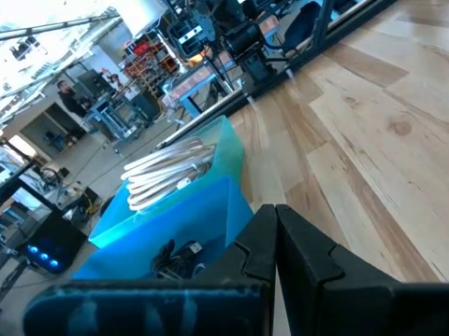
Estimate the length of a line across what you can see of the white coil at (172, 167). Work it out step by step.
Physical span ≈ 14.7 cm
Opposite edges: (128, 190), (215, 146)
Apparent span = sqrt((215 - 128)^2 + (190 - 146)^2) = 97 px
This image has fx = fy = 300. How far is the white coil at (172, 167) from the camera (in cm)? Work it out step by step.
Depth = focal length * physical span / apparent span = 300 * 14.7 / 97 = 45.5 cm
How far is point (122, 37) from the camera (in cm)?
489.8
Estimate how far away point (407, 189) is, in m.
0.28
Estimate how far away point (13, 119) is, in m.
4.48
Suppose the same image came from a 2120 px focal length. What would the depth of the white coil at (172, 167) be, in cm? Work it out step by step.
Depth = focal length * physical span / apparent span = 2120 * 14.7 / 97 = 321.3 cm
